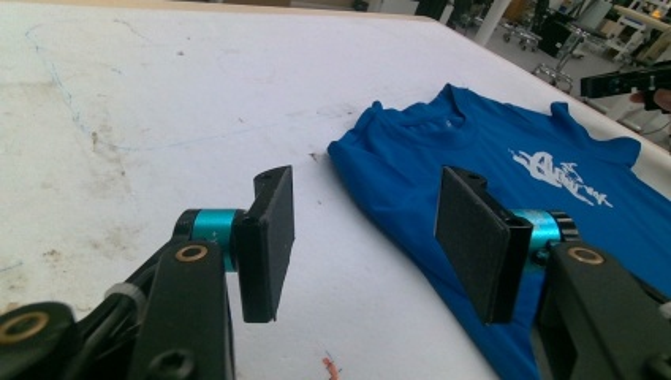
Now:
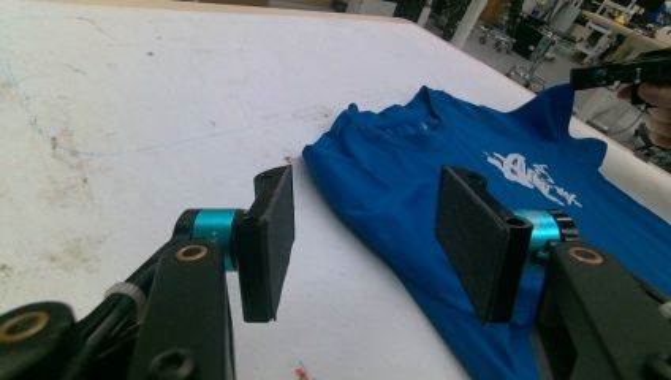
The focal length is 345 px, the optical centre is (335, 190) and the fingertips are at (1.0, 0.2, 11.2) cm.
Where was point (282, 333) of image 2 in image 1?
[310, 323]
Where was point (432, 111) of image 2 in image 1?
[457, 109]
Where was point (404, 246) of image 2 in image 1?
[429, 241]
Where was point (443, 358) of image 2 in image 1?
[467, 352]
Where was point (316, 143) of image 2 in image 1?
[341, 140]
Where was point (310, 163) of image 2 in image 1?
[336, 160]
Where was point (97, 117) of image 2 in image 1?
[132, 114]
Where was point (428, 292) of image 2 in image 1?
[452, 287]
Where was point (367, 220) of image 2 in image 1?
[392, 216]
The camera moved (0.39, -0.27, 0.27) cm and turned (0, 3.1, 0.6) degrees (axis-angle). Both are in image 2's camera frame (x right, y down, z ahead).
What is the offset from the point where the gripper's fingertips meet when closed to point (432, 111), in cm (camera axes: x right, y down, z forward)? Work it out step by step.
Same point in image 1: (457, 109)
Lens distortion: small
Corrected for the turn = (457, 109) rotated by (0, -3.1, -0.6) degrees = (436, 109)
Disparity in x = 436 - 432 = 4 px, too small to triangulate
Depth ≈ 35.2 cm
Right of the camera = (x - centre x) * depth / focal length = (432 - 335) * 35.2 / 345 = 9.9 cm
Down from the camera = (y - centre y) * depth / focal length = (111 - 190) * 35.2 / 345 = -8.1 cm
From the fingertips = (right, down, depth) - fingertips = (9.9, -8.1, 35.2) - (1.0, 0.2, 11.2) = (8.9, -8.3, 24.0) cm
Would the fingertips close on that exact spot? no
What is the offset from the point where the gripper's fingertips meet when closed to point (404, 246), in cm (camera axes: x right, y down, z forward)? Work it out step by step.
Same point in image 1: (429, 241)
Lens distortion: small
Corrected for the turn = (429, 241) rotated by (0, -3.1, -0.6) degrees = (410, 239)
Disparity in y = 239 - 246 = -7 px, too small to triangulate
Depth ≈ 18.6 cm
Right of the camera = (x - centre x) * depth / focal length = (404 - 335) * 18.6 / 345 = 3.7 cm
Down from the camera = (y - centre y) * depth / focal length = (246 - 190) * 18.6 / 345 = 3.0 cm
From the fingertips = (right, down, depth) - fingertips = (3.7, 3.0, 18.6) - (1.0, 0.2, 11.2) = (2.7, 2.8, 7.4) cm
Would the fingertips close on that exact spot? no
